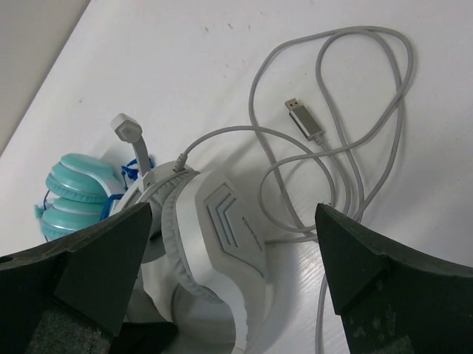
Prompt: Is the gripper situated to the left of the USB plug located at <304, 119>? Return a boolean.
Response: True

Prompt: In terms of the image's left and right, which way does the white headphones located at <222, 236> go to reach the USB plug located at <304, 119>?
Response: Right.

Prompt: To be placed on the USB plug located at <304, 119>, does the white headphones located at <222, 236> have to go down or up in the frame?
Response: Up.

